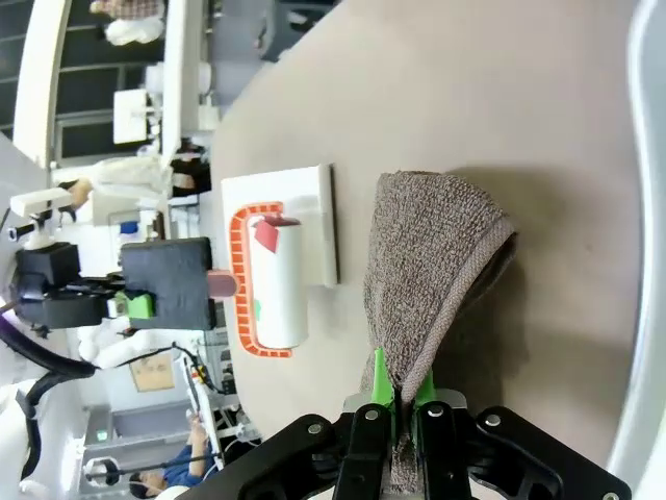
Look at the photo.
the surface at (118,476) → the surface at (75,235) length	4.08 metres
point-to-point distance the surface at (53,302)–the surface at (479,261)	0.33 metres
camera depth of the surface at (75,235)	4.69 metres
